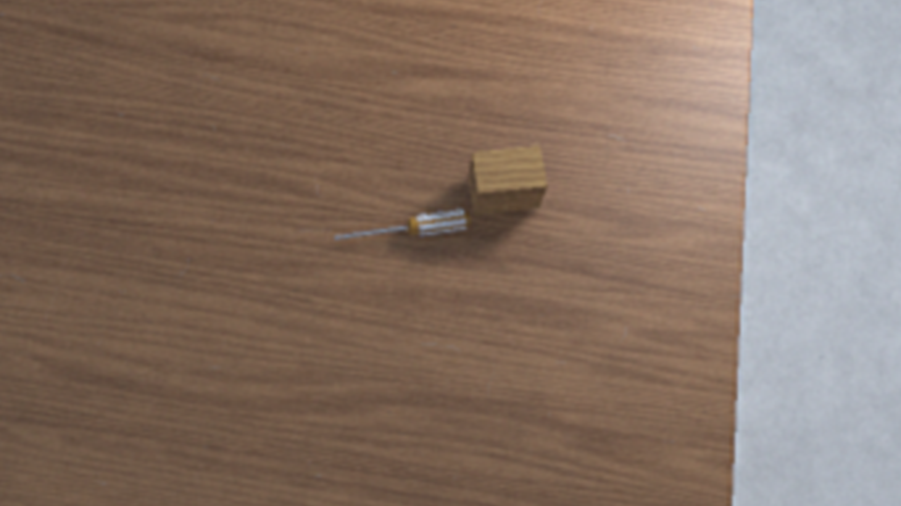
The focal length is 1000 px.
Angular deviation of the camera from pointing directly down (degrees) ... 21 degrees
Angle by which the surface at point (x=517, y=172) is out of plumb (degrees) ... 90 degrees
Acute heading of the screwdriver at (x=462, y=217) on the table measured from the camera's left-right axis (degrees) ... 10 degrees
